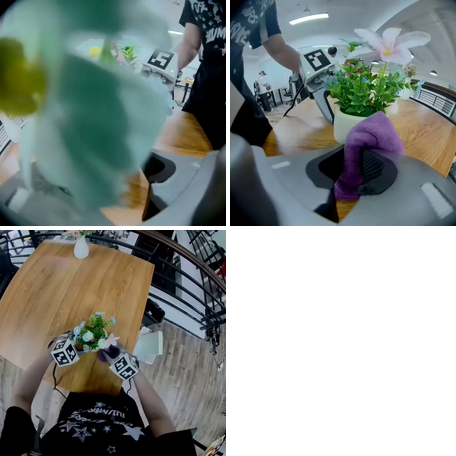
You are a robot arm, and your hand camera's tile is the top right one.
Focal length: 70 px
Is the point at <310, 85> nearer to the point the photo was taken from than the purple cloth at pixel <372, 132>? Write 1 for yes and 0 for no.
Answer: 0
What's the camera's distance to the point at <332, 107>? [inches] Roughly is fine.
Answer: I'd estimate 13 in.
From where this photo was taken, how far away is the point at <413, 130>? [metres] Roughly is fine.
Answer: The point at <413, 130> sits about 0.15 m away.
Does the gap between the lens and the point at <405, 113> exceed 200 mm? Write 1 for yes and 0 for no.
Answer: 1
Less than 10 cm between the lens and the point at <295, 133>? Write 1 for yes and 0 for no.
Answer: 0
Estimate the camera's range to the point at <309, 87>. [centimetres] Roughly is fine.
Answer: That's 16 cm.
